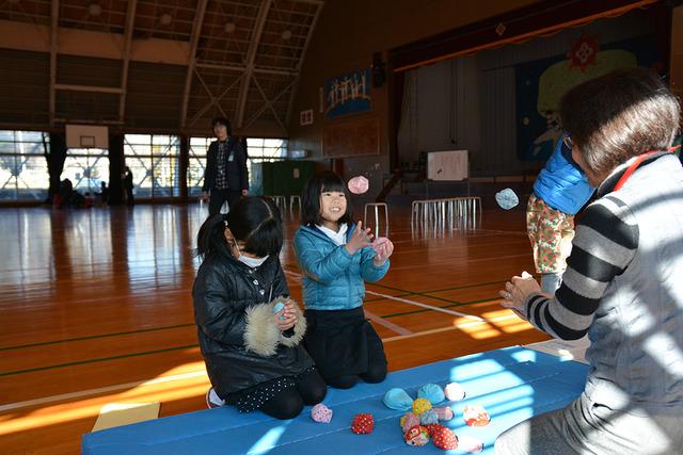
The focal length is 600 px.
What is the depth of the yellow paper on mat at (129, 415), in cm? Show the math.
Endpoints: (96, 419), (160, 405)
True size ≈ 25.6 cm
Apparent size = √((160 − 96)² + (419 − 405)²) = 66 px
Distance = focal length × true size / apparent size = 600 × 25.6 / 66 = 232.7 cm
